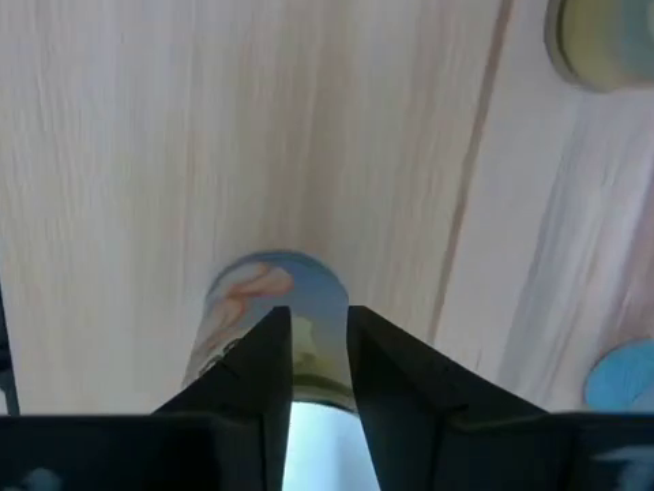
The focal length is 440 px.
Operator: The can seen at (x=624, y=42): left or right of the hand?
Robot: Right
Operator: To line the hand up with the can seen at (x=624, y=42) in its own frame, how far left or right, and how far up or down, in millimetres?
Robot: Right: 126 mm, up: 73 mm
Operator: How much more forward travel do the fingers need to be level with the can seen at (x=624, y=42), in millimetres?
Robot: 92 mm
